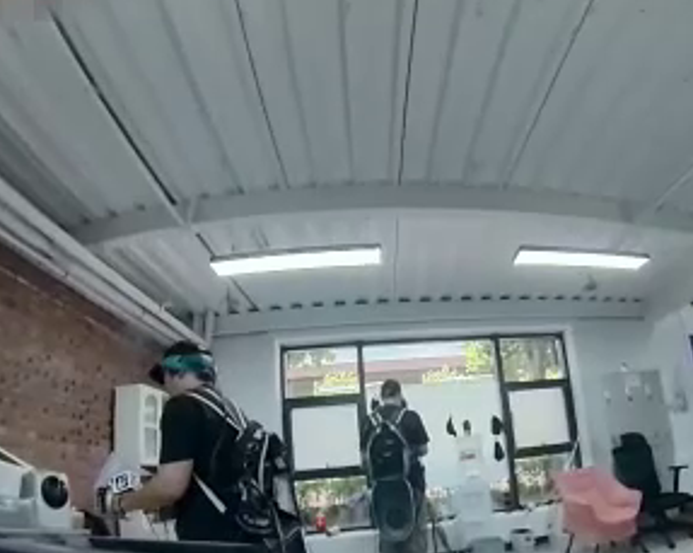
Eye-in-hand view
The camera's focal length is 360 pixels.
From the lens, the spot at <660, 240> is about 2.59 metres away.
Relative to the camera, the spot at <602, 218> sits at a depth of 2.35 metres.
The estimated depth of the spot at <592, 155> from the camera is 2.06 metres.
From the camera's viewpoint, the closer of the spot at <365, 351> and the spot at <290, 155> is the spot at <290, 155>.
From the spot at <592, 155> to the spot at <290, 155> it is 1.84 metres.
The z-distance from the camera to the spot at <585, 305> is 3.72 metres.
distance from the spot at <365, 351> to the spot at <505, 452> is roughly 1.85 metres
